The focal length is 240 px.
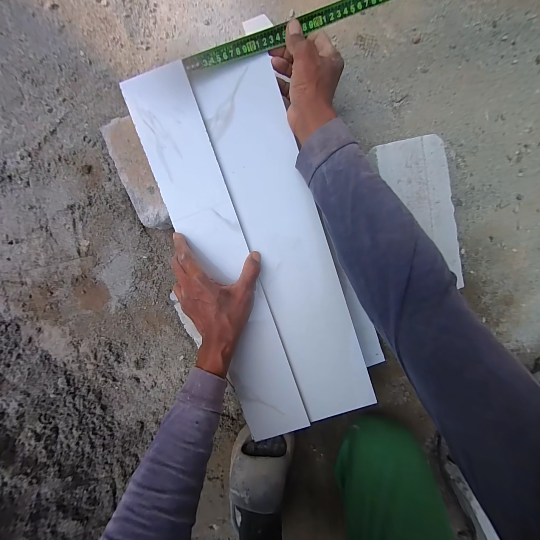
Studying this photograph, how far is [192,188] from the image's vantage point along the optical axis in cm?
36.9

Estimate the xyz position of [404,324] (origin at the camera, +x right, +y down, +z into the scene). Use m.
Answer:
(0.121, 0.049, 0.217)

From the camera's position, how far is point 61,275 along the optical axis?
1.562ft

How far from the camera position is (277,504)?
1.465 feet

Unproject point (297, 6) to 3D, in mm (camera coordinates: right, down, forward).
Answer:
(49, -478, 436)

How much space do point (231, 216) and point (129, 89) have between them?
0.24 meters

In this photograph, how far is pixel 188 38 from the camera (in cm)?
44.1

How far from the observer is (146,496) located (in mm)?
250

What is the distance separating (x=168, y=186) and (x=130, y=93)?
0.15 metres

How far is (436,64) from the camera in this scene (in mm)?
445

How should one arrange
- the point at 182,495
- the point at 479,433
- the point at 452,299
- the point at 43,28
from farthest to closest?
the point at 43,28 → the point at 182,495 → the point at 452,299 → the point at 479,433

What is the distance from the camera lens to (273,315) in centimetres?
39.0

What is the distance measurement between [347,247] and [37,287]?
59.3 centimetres

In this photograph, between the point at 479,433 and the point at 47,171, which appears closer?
the point at 479,433

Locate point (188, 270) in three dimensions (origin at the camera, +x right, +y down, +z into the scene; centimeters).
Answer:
(-11.6, 0.0, 34.0)

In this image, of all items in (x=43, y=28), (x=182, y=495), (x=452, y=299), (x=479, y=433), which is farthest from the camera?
(x=43, y=28)

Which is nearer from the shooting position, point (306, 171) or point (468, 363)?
point (468, 363)

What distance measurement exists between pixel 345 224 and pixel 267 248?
5.28 inches

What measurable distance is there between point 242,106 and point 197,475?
0.49 m

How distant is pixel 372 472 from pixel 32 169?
2.648 ft

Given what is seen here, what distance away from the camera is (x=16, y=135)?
44.4 cm

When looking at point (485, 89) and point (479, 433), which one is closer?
point (479, 433)

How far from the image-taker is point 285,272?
385 mm
